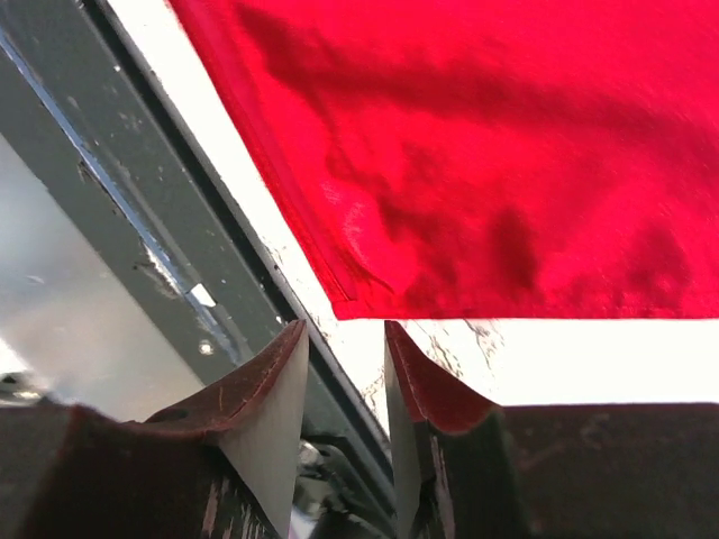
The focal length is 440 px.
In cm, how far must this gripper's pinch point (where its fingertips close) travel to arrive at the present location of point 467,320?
5.6

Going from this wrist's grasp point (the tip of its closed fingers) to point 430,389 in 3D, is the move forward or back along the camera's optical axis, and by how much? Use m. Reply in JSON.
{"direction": "back", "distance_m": 0.062}

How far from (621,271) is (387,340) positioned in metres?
0.077

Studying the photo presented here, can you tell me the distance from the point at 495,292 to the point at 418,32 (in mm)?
91

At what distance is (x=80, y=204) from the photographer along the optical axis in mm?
257

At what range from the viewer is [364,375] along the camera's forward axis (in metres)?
0.232

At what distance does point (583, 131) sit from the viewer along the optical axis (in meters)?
0.117

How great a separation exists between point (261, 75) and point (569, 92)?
3.94 inches

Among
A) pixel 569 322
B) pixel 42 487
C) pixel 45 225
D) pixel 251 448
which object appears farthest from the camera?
pixel 45 225

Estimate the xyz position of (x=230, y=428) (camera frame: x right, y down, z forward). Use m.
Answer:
(-0.019, 0.023, 0.064)

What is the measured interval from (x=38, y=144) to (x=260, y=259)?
145 mm

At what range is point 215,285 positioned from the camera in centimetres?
24.8

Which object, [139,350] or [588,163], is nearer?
[588,163]

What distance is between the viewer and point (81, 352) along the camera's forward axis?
0.419 meters

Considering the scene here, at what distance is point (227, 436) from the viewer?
0.062 meters

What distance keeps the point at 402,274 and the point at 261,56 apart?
9.4 cm

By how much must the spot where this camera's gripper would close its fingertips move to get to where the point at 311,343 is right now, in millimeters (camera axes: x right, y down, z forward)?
(-21, 19, 89)

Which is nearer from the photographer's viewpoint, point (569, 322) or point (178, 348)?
point (569, 322)

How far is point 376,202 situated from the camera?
0.163 metres

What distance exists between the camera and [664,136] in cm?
10.9

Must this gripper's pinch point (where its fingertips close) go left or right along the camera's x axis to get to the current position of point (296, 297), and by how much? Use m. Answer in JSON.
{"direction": "left", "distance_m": 0.027}

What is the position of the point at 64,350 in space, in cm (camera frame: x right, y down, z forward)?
(-30.3, 8.1, 44.4)

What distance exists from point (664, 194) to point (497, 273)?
56mm

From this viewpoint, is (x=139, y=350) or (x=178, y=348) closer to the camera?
(x=178, y=348)

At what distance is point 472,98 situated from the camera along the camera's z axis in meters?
0.125

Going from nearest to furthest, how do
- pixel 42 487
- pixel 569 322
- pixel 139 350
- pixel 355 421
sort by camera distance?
pixel 42 487, pixel 569 322, pixel 355 421, pixel 139 350

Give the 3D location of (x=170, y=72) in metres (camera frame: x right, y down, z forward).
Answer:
(-0.076, -0.078, 0.172)
